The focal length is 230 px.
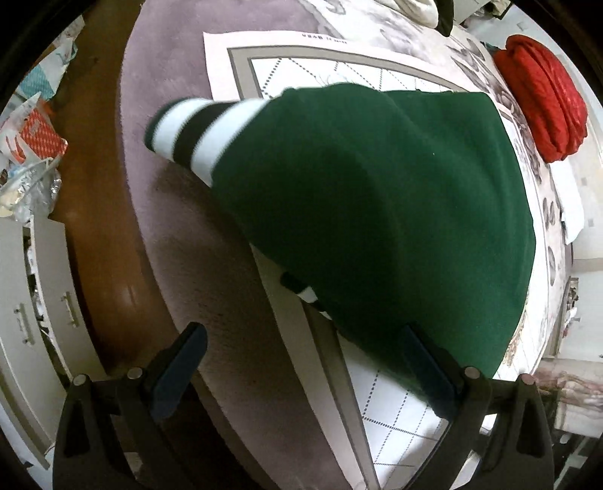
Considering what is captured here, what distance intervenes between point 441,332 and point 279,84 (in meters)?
0.221

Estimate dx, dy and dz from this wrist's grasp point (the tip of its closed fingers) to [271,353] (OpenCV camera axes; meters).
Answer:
(-0.023, 0.038, 0.026)

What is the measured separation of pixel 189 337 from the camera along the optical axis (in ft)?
0.302

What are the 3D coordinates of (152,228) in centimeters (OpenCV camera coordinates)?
(-10.5, -1.8, 13.6)

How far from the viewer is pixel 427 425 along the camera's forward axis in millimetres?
198

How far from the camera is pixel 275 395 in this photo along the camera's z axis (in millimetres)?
155

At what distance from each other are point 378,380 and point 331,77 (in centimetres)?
28.8

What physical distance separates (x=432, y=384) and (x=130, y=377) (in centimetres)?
11.6

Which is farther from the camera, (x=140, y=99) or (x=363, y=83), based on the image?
(x=363, y=83)

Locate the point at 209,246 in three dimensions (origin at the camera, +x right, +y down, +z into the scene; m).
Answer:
(-0.064, -0.005, 0.148)

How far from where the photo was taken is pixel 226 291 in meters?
0.150

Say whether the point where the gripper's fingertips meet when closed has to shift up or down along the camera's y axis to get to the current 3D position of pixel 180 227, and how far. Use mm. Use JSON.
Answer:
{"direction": "up", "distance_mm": 53}

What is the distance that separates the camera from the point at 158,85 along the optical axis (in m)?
0.130

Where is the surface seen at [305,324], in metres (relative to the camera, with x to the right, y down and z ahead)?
(0.002, 0.051, 0.163)

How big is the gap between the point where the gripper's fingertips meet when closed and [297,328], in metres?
0.036

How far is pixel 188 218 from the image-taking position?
0.472ft

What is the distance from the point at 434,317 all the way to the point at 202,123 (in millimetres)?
159

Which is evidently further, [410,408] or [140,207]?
[410,408]

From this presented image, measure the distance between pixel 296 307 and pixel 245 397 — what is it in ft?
0.272

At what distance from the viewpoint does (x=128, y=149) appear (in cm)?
13.0

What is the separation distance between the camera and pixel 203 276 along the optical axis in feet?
0.479

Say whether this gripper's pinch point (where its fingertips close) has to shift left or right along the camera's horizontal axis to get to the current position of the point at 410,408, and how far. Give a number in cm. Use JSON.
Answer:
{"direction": "right", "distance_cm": 11.5}

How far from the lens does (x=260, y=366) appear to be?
0.503 feet

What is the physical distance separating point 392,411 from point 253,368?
148 millimetres
